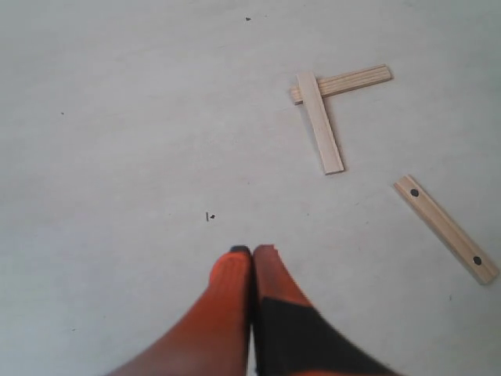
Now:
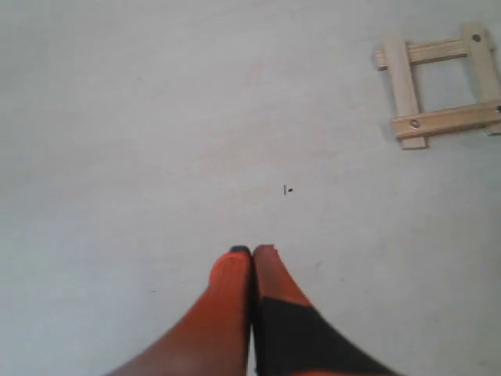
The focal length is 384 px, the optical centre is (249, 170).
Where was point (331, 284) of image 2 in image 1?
hidden
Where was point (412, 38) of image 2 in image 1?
[322, 74]
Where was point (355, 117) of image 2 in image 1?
[276, 147]
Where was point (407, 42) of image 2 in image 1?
[317, 78]
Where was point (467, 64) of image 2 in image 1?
[372, 94]
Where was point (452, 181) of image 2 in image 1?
[366, 200]
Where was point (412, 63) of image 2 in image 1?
[323, 96]
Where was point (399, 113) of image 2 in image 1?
[317, 141]
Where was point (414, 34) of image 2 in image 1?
[324, 69]
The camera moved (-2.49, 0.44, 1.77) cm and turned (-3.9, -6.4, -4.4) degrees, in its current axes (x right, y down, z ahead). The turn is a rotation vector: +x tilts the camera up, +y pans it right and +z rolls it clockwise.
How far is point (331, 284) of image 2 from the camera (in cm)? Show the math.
Same point in image 1: hidden, so can't triangulate
Estimated depth ≈ 30.0 cm
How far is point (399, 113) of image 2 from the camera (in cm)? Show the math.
Same point in image 1: (317, 141)
Lens distortion: small
Corrected for the turn = (317, 141) rotated by (3.9, 6.4, 4.4) degrees = (366, 121)
Parallax in x = 366 − 399 = -33 px
Pixels from centre = 366 − 249 = 117 px
Depth = (focal length × move right − pixels from centre × move ahead) ÷ parallax = (384 × (-2.49) − 117 × 1.77) ÷ (-33) = (-956.16 − 207.09) ÷ (-33) = -1163.25 ÷ (-33) = 35.2 cm
